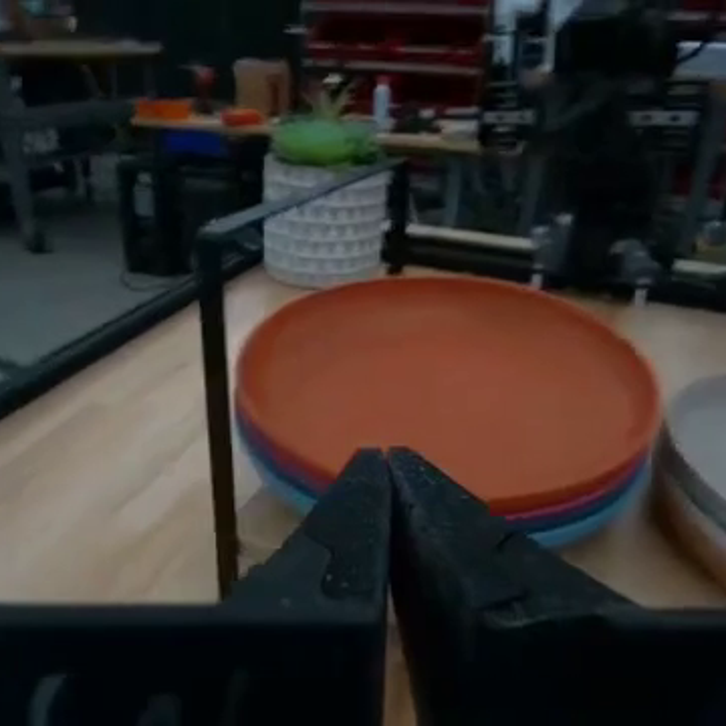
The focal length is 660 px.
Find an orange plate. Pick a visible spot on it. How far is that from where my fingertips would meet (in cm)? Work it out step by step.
Where the fingertips would meet: pixel (394, 482), depth ≈ 11.0 cm
Orange plate: pixel (456, 366), depth ≈ 34.4 cm
Forward = object depth - fingertip depth = 34.4 - 11.0 = 23.4 cm
Right of the fingertips ≈ 5.5 cm
Down from the fingertips ≈ -2.0 cm
Total distance = sqrt(forward^2 + right^2 + down^2) = sqrt(23.4^2 + 5.5^2 + (-2.0)^2) = 24.1 cm
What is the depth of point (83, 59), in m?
3.438
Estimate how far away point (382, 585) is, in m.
0.063
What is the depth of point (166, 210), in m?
2.952
